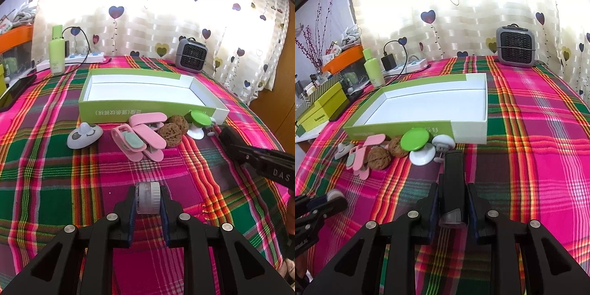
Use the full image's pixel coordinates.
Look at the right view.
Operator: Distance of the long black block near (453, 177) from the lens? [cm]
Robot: It's about 10.9 centimeters away.
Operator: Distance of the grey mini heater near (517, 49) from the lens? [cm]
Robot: It's about 28.1 centimeters away.
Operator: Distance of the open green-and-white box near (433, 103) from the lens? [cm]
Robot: It's about 24.5 centimeters away.
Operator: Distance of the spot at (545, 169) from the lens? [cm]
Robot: It's about 11.7 centimeters away.
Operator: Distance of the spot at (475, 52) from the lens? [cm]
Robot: It's about 47.7 centimeters away.
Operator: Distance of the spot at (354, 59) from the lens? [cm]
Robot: It's about 46.0 centimeters away.
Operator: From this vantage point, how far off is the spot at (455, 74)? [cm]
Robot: Its depth is about 23.9 centimeters.
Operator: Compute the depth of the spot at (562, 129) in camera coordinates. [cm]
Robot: Approximately 14.3 centimeters.
